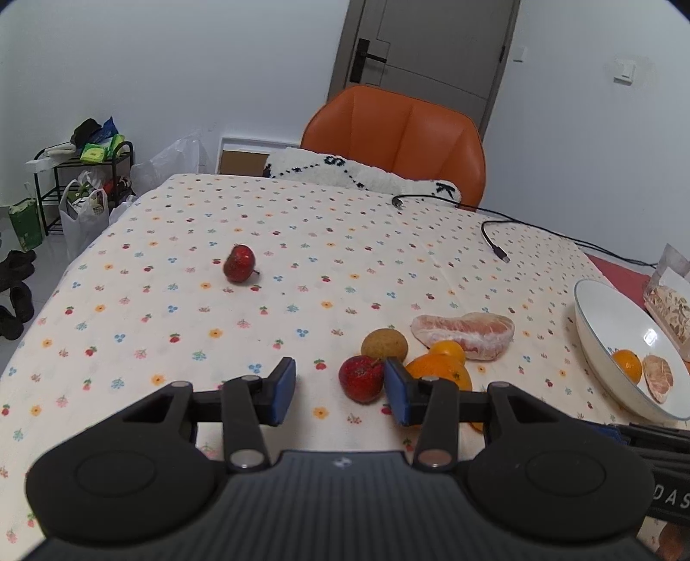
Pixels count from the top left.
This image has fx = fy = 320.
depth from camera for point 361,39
117.5 centimeters

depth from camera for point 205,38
106.6 centimeters

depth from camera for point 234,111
133.5 centimeters

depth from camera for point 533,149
115.6 centimeters

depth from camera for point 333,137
74.6 centimeters

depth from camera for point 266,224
30.5 centimeters

